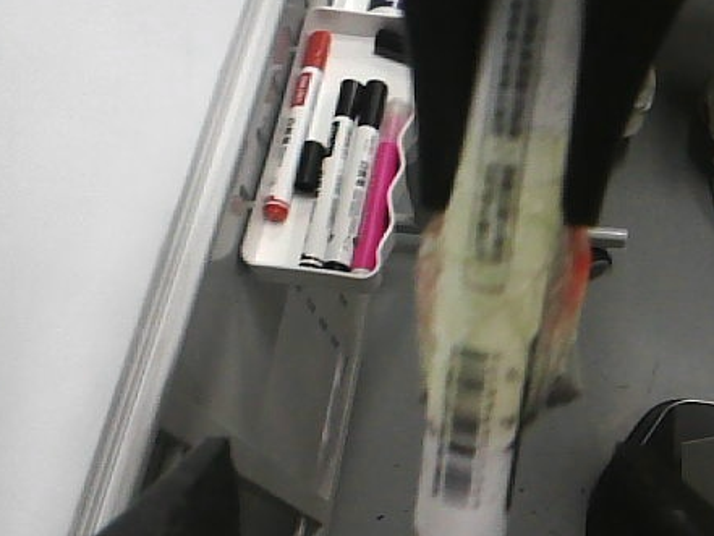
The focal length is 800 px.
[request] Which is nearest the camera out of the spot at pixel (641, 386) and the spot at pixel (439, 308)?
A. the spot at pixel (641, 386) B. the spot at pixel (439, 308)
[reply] B
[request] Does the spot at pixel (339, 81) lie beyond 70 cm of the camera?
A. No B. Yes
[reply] A
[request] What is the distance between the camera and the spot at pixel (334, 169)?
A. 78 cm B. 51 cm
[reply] B
